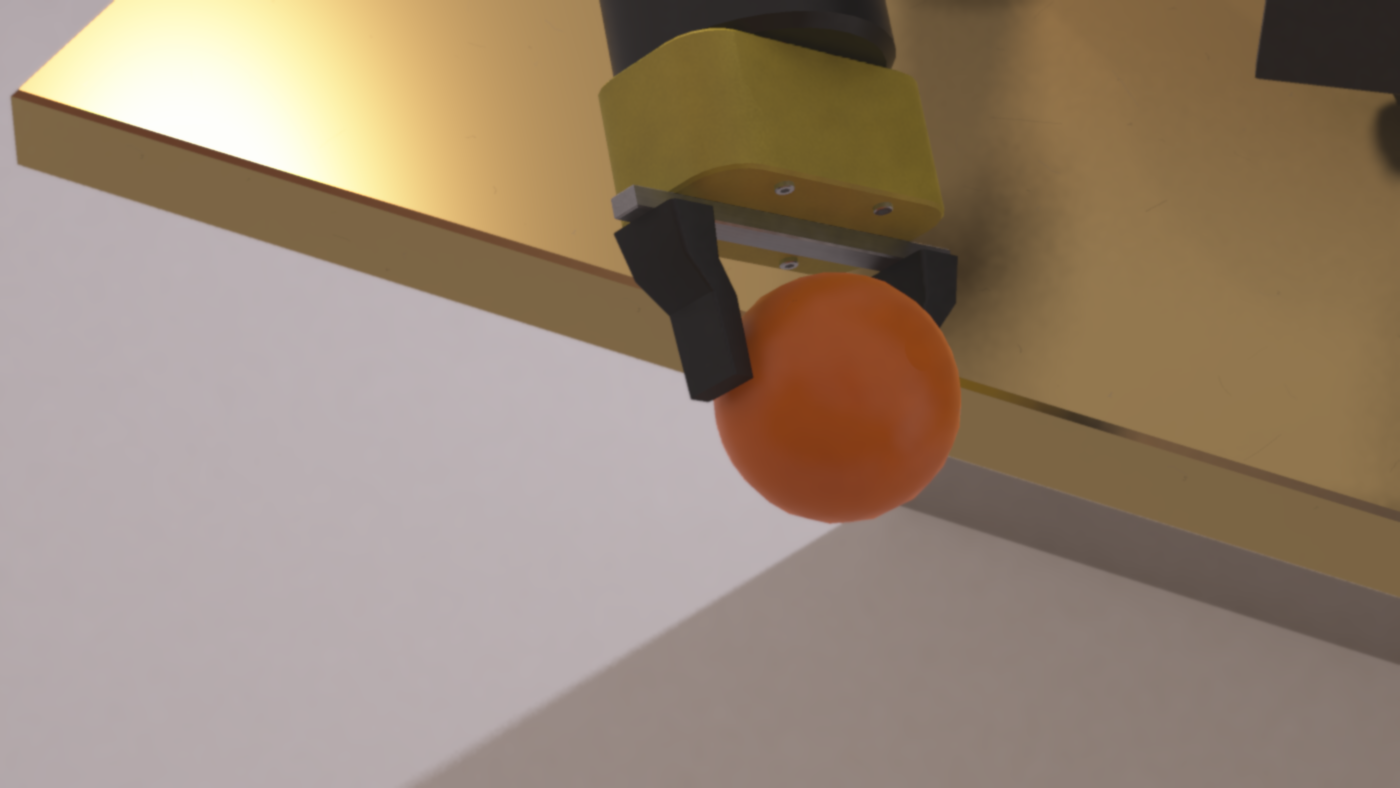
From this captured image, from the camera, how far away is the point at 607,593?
226.9 centimetres

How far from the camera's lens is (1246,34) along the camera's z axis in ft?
3.952

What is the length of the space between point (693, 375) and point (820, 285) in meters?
0.037

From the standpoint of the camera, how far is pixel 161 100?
1.155 m

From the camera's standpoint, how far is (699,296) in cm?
88.2

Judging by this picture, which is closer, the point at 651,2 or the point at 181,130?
the point at 651,2

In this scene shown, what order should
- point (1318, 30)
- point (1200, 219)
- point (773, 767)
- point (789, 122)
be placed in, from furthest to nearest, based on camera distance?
point (773, 767) → point (1200, 219) → point (1318, 30) → point (789, 122)

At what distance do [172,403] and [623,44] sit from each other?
4.962ft

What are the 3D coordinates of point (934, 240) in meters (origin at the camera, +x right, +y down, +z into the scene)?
(0.070, -0.046, 1.112)

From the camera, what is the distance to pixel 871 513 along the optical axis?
2.923 ft

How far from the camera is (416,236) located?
1118 millimetres

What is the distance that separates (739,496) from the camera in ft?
7.688

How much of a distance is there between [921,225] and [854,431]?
85mm

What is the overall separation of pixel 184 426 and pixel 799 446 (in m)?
1.546

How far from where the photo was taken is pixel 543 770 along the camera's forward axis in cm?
214.9

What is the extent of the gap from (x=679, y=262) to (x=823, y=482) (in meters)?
0.062

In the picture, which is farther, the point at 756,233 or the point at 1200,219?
the point at 1200,219

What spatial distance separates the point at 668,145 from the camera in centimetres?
89.2

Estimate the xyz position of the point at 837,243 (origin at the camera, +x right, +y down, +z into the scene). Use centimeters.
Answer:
(3.4, -3.7, 92.4)

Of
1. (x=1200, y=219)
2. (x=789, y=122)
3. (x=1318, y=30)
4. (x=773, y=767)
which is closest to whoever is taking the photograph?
(x=789, y=122)

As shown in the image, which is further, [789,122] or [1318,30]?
[1318,30]

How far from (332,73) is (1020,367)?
0.249m

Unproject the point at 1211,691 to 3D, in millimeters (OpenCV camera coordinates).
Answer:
(304, 177, 2219)
